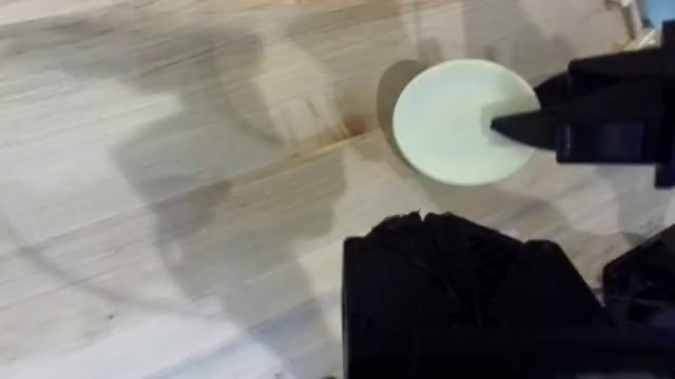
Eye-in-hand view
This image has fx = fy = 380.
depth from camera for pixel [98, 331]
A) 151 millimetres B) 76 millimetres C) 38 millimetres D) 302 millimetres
D

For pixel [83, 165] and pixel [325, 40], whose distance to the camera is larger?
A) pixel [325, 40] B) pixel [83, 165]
A

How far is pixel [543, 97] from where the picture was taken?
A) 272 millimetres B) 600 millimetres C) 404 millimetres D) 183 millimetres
A

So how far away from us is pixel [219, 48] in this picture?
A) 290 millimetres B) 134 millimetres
A

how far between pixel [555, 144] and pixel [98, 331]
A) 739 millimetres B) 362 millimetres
B

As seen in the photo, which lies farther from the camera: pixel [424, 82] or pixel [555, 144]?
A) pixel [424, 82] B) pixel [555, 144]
A

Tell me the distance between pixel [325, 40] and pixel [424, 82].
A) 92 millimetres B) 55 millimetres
A

